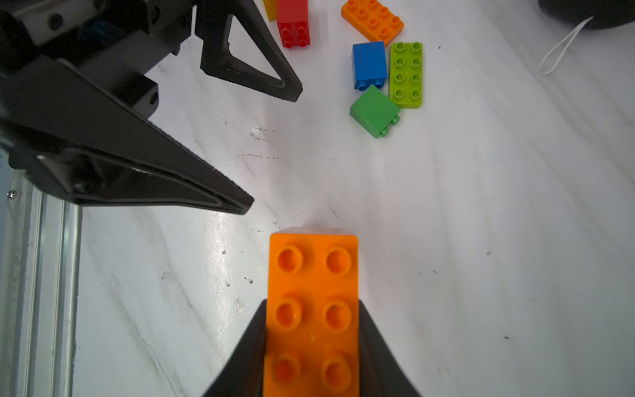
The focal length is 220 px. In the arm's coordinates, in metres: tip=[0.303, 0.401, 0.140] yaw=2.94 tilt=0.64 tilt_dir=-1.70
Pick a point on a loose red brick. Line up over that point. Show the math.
Loose red brick: pixel (293, 23)
Where the gripper would land: (311, 316)
Gap right in the image ≈ -0.024 m
Gap up in the image ≈ 0.224 m
Image right, in the arm's axes = (cos(yaw), sin(yaw)) = (cos(2.94), sin(2.94)) = (-0.980, 0.200)
Image up, in the arm's axes = (-sin(yaw), cos(yaw)) = (-0.200, -0.980)
Move = gap right · image right + gap up · image up = -0.024 · (-0.980, 0.200) + 0.224 · (-0.200, -0.980) = (-0.021, -0.224) m
Target = tip + move = (0.303, 0.401) + (-0.021, -0.224) = (0.282, 0.177) m
Length of the move = √((-0.021)² + (-0.224)²) = 0.225 m
Lined up before moving (within 0.02 m)? 0.225 ≥ 0.02, so no
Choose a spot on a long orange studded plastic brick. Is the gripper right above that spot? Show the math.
Long orange studded plastic brick: pixel (313, 291)
Where the gripper would land: (311, 316)
Gap right in the image ≈ 0.002 m
Gap up in the image ≈ 0.016 m
Image right, in the arm's axes = (cos(yaw), sin(yaw)) = (cos(2.94), sin(2.94)) = (-0.980, 0.200)
Image up, in the arm's axes = (-sin(yaw), cos(yaw)) = (-0.200, -0.980)
Move = gap right · image right + gap up · image up = 0.002 · (-0.980, 0.200) + 0.016 · (-0.200, -0.980) = (-0.005, -0.015) m
Target = tip + move = (0.303, 0.401) + (-0.005, -0.015) = (0.298, 0.386) m
Length of the move = √((-0.005)² + (-0.015)²) = 0.016 m
Lined up (within 0.02 m)? 0.016 < 0.02, so yes
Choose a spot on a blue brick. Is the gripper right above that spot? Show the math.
Blue brick: pixel (369, 63)
Where the gripper would land: (311, 316)
Gap right in the image ≈ 0.052 m
Gap up in the image ≈ 0.189 m
Image right, in the arm's axes = (cos(yaw), sin(yaw)) = (cos(2.94), sin(2.94)) = (-0.980, 0.200)
Image up, in the arm's axes = (-sin(yaw), cos(yaw)) = (-0.200, -0.980)
Move = gap right · image right + gap up · image up = 0.052 · (-0.980, 0.200) + 0.189 · (-0.200, -0.980) = (-0.089, -0.175) m
Target = tip + move = (0.303, 0.401) + (-0.089, -0.175) = (0.214, 0.226) m
Length of the move = √((-0.089)² + (-0.175)²) = 0.196 m
Lined up (within 0.02 m)? 0.196 ≥ 0.02, so no
